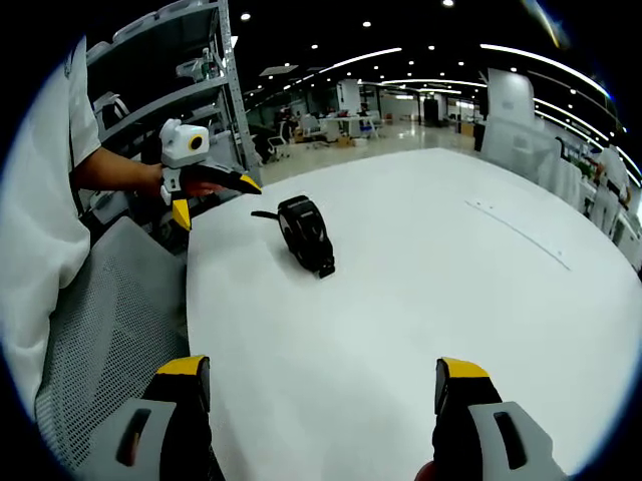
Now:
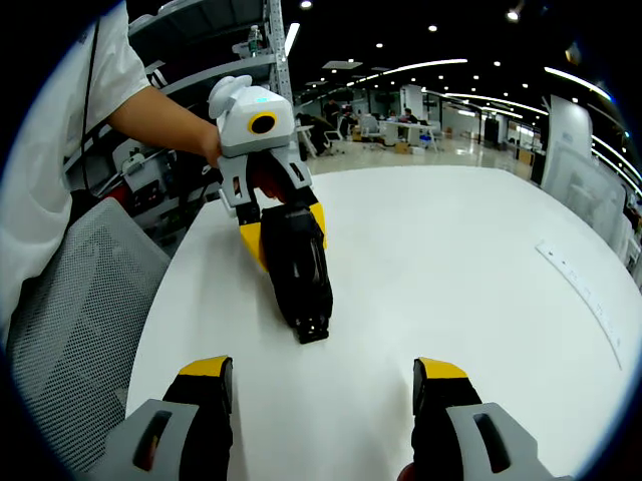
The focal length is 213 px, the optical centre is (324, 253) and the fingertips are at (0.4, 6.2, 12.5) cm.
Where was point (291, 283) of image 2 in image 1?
[304, 244]
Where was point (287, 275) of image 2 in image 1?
[301, 239]
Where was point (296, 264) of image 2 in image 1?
[304, 231]
